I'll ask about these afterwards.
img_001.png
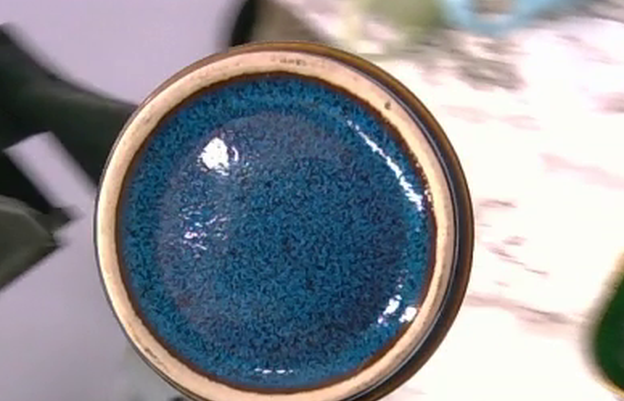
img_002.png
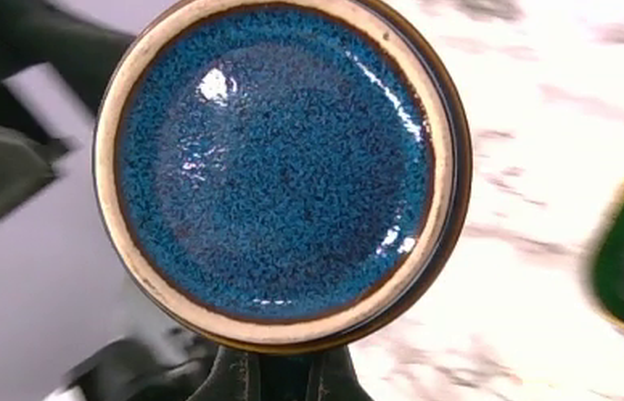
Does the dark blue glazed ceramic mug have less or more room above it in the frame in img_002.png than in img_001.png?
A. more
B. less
B.
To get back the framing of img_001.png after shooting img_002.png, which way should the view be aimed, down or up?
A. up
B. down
A.
